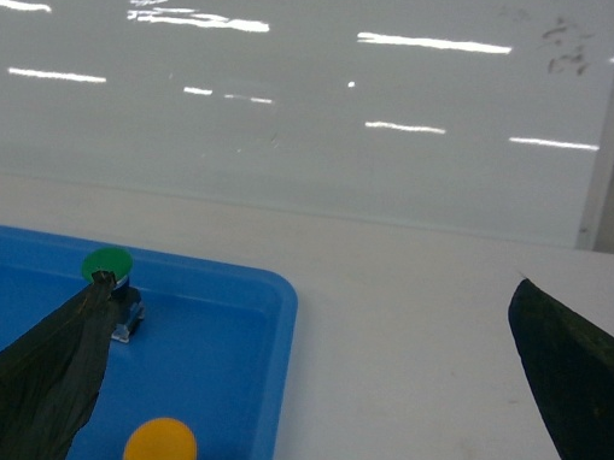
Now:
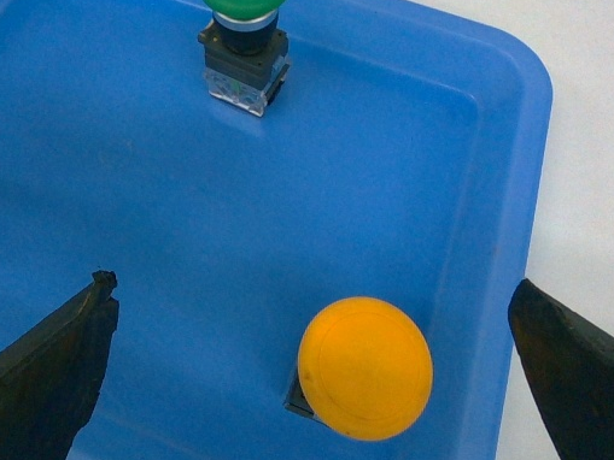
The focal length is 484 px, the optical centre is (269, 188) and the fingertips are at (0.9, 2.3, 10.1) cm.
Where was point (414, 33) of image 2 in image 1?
[220, 278]
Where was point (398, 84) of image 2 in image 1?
[216, 310]
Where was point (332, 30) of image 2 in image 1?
[176, 284]
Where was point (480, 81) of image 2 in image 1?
[262, 301]
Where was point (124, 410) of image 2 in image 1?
out of view
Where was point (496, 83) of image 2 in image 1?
[269, 301]
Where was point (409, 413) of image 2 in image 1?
out of view
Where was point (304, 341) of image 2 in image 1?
[127, 444]
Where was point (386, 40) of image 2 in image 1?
[206, 285]
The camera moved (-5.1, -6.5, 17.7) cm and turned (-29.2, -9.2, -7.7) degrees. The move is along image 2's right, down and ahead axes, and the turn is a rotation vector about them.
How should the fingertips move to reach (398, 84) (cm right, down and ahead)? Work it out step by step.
Match in image 1: (216, 310)
Lens distortion: small
With the camera's turn undone = (216, 310) rotated by (29.2, 9.2, 7.7) degrees = (296, 55)
Parallax in x = 296 - 398 = -102 px
Pixels from centre = 296 - 269 = 27 px
Depth = (focal length · move right - pixels from centre · move ahead) / parallax = (484 · (-5.1) - 27 · 17.7) / (-102) = (-2468.4 - 477.9) / (-102) = -2946.3 / (-102) = 28.9 cm
Right of the camera = (x - centre x) · depth / focal length = (398 - 269) · 28.9 / 484 = 7.7 cm
Down from the camera = (y - centre y) · depth / focal length = (84 - 188) · 28.9 / 484 = -6.2 cm
Offset = (right, down, depth) - fingertips = (7.7, -6.2, 28.9) - (0.9, 2.3, 10.1) = (6.8, -8.5, 18.8) cm
If I closed now, would that point be between the fingertips? no
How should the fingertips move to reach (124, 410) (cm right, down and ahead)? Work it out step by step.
Match in image 1: out of view, so can't triangulate
Depth ≈ 20.6 cm
Right of the camera = (x - centre x) · depth / focal length = (124 - 269) · 20.6 / 484 = -6.2 cm
Down from the camera = (y - centre y) · depth / focal length = (410 - 188) · 20.6 / 484 = 9.4 cm
Offset = (right, down, depth) - fingertips = (-6.2, 9.4, 20.6) - (0.9, 2.3, 10.1) = (-7.1, 7.1, 10.5) cm
If I closed now, would that point be between the fingertips? no
